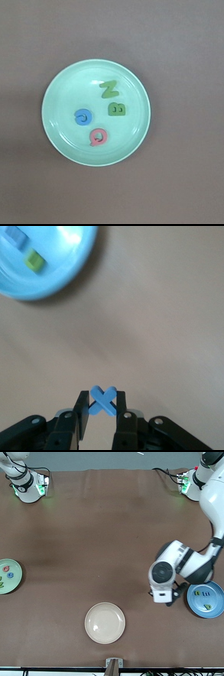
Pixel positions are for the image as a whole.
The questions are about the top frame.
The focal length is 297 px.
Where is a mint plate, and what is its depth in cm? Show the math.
Pixel: (64, 138)
Edge pixels: (57, 74), (134, 151)
Apparent span = √((134 - 57)² + (151 - 74)²) = 109 px
Actual span ≈ 19.8 cm
Distance = focal length × actual span / apparent span = 297 × 19.8 / 109 = 54.0 cm
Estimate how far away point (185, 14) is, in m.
0.522
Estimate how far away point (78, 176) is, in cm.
59.1
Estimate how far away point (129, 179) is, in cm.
59.3
